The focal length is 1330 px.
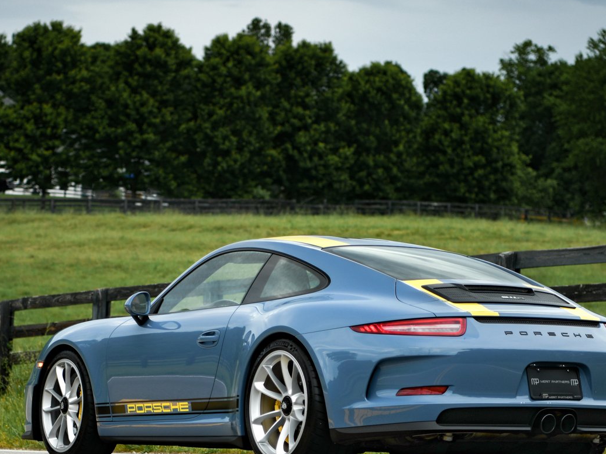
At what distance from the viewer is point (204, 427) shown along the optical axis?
27.1 ft

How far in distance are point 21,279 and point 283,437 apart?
35.9 m

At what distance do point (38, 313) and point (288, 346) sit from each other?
30334mm

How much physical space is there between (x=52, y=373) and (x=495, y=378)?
13.3 ft

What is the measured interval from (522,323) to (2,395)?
9945mm

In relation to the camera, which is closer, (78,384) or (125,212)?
(78,384)

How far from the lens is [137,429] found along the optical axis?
895 cm

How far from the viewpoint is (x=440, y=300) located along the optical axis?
7.30 m

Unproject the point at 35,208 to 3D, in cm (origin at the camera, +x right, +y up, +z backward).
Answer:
(-1382, 96, -6910)

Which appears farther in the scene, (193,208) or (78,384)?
(193,208)

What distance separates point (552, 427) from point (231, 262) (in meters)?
2.42

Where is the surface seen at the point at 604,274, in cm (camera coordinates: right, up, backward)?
(1055, -168, -4653)

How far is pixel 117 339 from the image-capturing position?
30.4ft

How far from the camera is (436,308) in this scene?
284 inches

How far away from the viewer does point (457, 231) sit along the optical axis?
61471 mm

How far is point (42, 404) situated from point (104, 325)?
3.01 feet

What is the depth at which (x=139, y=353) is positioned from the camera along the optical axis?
354 inches

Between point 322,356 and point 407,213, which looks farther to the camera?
point 407,213

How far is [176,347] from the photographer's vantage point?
8.65m

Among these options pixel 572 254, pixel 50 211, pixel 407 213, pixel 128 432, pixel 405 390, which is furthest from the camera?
pixel 407 213

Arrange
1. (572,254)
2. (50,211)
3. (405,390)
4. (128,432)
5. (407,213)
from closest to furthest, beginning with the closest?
(405,390) < (128,432) < (572,254) < (50,211) < (407,213)

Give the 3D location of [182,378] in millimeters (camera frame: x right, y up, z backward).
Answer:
(-774, -974, -8524)

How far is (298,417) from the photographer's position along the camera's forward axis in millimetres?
7500
